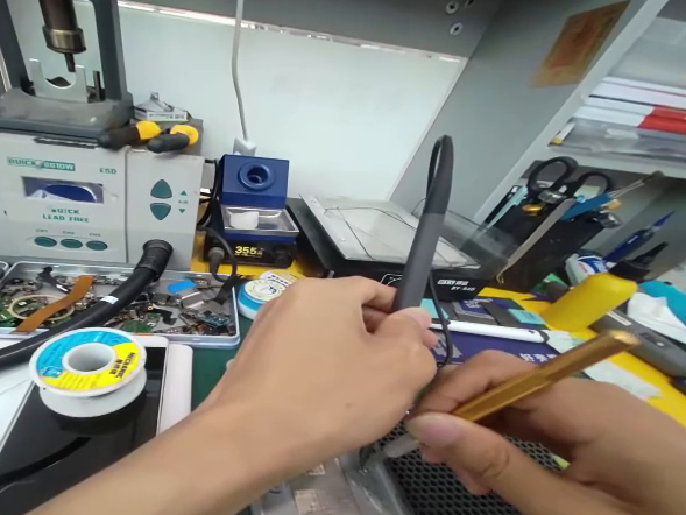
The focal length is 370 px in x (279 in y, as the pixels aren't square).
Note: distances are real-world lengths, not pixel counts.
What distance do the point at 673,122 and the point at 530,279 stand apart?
0.201 meters

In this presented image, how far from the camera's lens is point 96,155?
22.1 cm

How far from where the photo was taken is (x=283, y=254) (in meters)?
0.358

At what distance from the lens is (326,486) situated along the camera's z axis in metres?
0.170

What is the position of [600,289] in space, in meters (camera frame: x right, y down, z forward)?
(0.214, 0.042, 0.404)

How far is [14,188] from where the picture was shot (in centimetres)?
21.1

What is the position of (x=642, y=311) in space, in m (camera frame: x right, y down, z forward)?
(0.278, 0.076, 0.458)

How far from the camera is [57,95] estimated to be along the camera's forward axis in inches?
9.57

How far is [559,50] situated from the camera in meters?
0.402

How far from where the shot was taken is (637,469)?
0.129m

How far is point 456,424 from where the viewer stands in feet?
0.488

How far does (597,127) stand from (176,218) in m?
0.370

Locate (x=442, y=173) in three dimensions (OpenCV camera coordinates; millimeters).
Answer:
(47, -56, 226)

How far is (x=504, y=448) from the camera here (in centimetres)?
14.3
